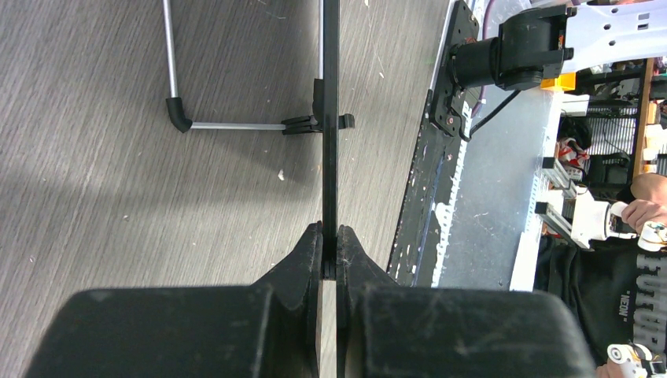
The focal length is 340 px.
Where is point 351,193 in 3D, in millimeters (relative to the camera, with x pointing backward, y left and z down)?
(-383, -21, 2)

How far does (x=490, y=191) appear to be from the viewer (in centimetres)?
63.1

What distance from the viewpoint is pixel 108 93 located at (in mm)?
221

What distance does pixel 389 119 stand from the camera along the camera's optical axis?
42.0 centimetres

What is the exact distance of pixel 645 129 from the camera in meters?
2.227

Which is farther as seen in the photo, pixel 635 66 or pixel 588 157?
pixel 588 157

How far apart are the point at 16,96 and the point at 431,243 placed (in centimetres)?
46.6

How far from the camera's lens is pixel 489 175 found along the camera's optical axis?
623mm

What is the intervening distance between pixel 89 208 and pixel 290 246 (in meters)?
0.167

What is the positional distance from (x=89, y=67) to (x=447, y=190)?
17.98 inches

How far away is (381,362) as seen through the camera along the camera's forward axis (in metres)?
0.030

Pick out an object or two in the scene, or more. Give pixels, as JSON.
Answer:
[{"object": "wire stand", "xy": [172, 56]}]

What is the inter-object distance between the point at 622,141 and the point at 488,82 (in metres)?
3.585

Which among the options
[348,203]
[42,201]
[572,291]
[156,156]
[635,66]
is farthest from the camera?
[635,66]

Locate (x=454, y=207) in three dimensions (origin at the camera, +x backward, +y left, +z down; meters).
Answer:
(-0.539, -0.192, 0.026)

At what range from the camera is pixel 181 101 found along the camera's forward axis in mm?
249

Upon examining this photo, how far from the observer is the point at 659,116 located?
2.308 m

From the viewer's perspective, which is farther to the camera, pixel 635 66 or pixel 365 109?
pixel 635 66
